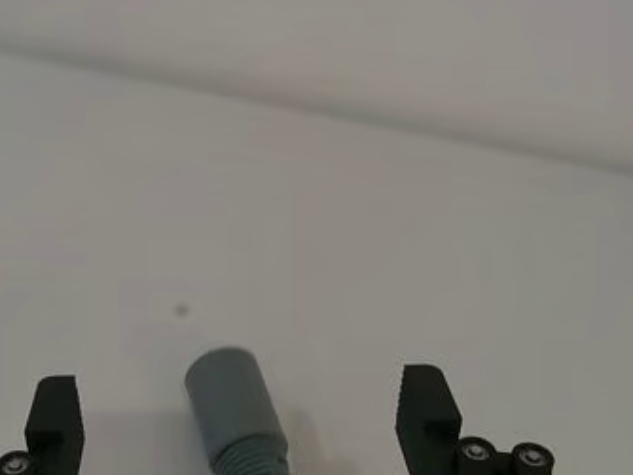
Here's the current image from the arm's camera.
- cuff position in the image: 228,394
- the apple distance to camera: not found
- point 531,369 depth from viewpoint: 311 mm
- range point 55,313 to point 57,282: 17 mm
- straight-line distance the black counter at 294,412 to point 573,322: not in the image
